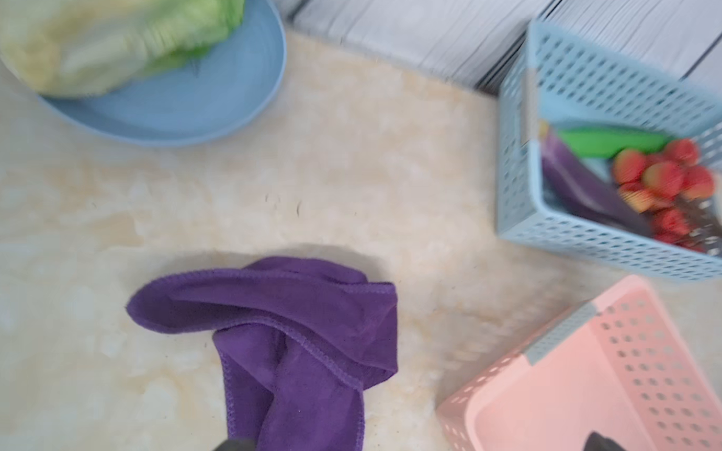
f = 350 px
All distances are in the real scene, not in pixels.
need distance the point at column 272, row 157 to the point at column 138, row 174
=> 101 millimetres
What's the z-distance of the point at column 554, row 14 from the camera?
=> 329 millimetres
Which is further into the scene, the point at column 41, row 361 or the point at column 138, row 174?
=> the point at column 138, row 174
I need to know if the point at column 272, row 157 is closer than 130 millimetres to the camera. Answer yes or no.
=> no
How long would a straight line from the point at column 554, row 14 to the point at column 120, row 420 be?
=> 475 millimetres
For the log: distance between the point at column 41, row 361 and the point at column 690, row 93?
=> 627 millimetres
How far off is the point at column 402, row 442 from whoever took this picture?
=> 273 millimetres
